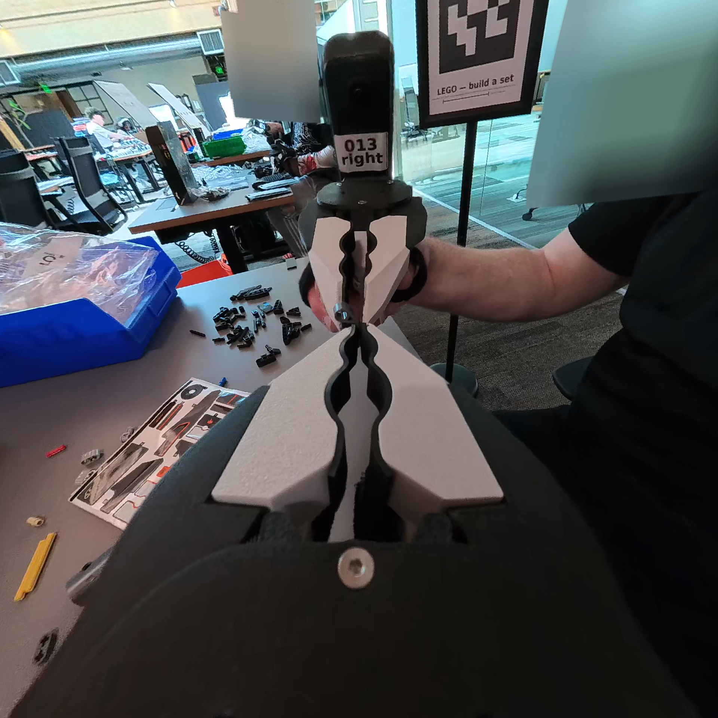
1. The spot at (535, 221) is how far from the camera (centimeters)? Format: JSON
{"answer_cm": 247.7}
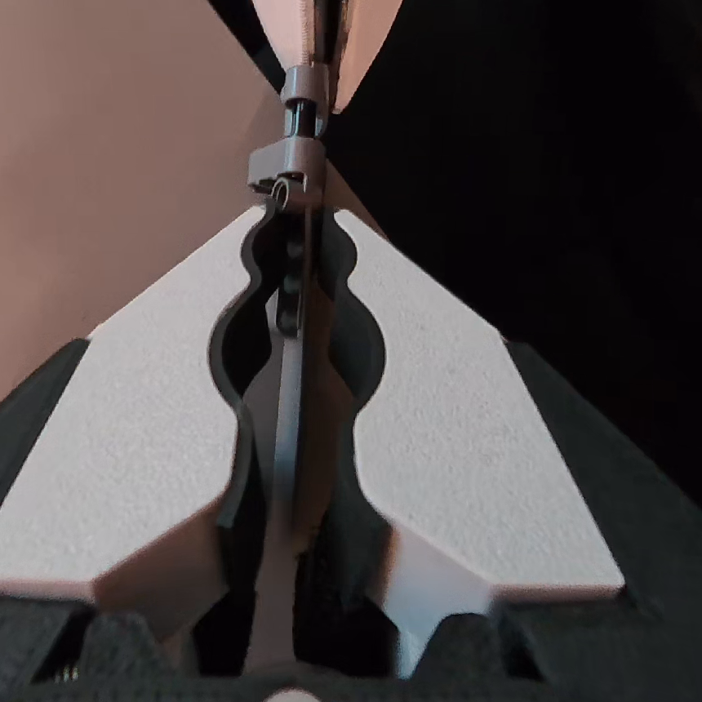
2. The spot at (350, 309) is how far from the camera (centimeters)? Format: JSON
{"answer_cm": 10.2}
